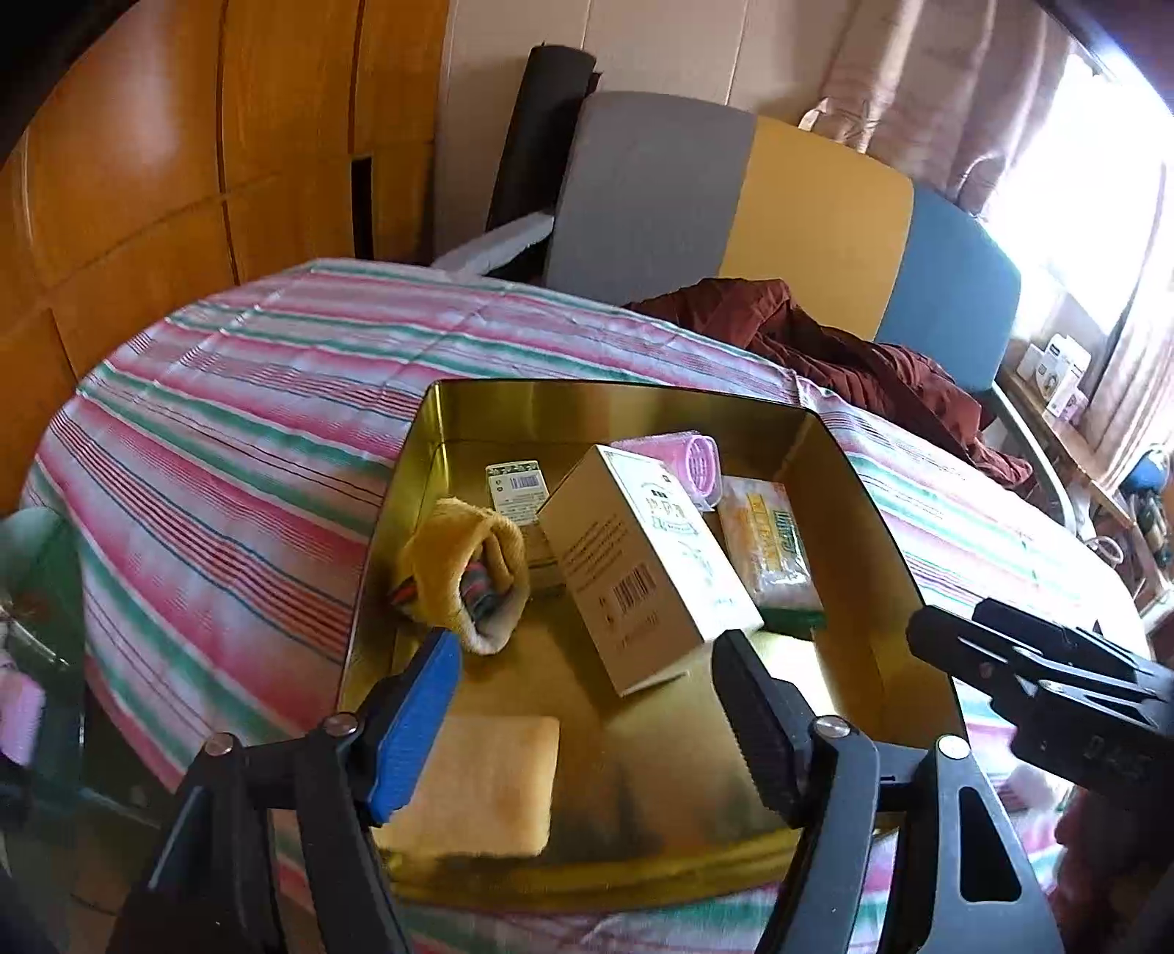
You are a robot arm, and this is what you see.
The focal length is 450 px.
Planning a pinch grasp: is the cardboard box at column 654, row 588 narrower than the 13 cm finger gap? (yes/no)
yes

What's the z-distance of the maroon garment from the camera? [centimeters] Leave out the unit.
48.5

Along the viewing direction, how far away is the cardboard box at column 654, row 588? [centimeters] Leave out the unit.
16.4

